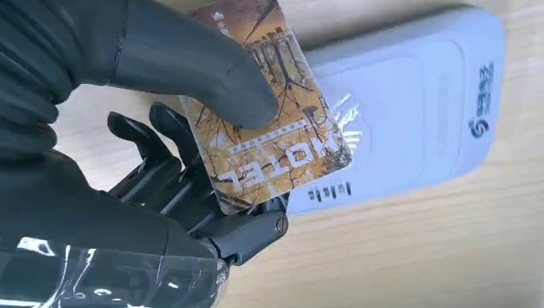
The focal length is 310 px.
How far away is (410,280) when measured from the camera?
24.9 centimetres

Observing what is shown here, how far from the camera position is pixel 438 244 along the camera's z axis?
0.224 m

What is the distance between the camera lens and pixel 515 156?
0.182m

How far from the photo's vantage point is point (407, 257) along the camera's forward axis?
23.2 centimetres

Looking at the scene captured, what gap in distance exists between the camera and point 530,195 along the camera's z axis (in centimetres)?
20.2

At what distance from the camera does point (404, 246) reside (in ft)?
0.735

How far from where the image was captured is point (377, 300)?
0.262m

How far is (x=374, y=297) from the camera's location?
0.260 m
